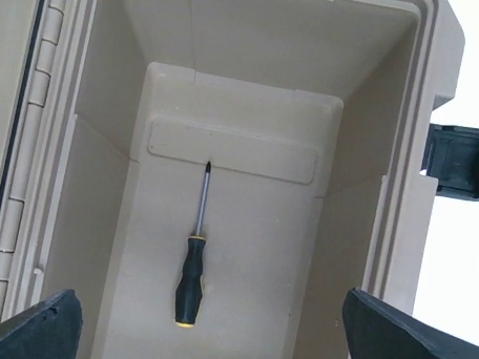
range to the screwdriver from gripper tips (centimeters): 27
